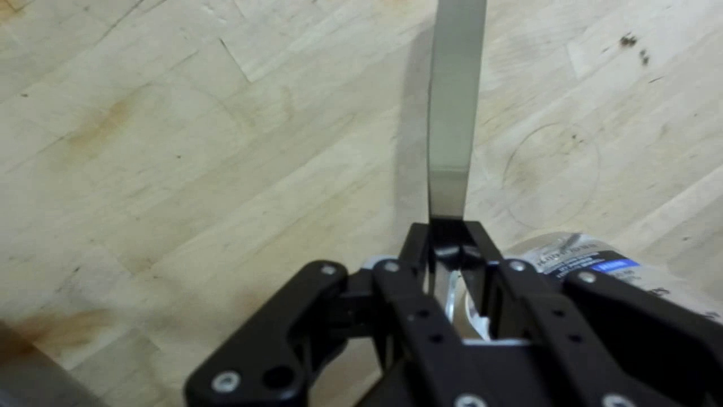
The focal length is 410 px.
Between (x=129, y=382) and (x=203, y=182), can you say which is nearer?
(x=203, y=182)

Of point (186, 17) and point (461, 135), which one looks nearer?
point (461, 135)

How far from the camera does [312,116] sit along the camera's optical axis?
0.21 m

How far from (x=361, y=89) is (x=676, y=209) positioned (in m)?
0.24

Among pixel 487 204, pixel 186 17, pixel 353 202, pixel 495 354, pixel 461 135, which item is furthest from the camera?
pixel 487 204

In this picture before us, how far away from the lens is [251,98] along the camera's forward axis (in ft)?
0.65

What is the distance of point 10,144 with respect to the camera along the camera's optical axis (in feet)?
0.59

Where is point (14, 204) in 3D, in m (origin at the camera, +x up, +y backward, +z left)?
(0.000, -0.189, 0.159)

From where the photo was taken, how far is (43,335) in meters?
0.21

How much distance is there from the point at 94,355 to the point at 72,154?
109 millimetres

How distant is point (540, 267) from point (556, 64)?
11.3cm

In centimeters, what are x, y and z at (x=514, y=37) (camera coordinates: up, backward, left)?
(8.9, -22.0, -8.0)

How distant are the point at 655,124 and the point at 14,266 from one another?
1.194 feet

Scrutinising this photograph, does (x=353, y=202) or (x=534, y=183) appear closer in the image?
(x=353, y=202)

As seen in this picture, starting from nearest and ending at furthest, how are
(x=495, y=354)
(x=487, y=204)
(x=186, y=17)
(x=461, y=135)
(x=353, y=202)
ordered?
(x=495, y=354) → (x=461, y=135) → (x=186, y=17) → (x=353, y=202) → (x=487, y=204)

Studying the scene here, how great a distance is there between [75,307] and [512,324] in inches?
8.37

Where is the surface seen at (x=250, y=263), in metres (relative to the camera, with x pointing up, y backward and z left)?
(-0.032, -0.226, 0.062)

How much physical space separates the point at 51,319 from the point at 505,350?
0.733 feet

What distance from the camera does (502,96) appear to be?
22.9 centimetres

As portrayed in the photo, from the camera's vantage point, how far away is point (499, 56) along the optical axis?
0.22 m

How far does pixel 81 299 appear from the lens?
21.0 cm

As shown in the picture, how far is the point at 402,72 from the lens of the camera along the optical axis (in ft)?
0.69

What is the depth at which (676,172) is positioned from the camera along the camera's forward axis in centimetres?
27.8
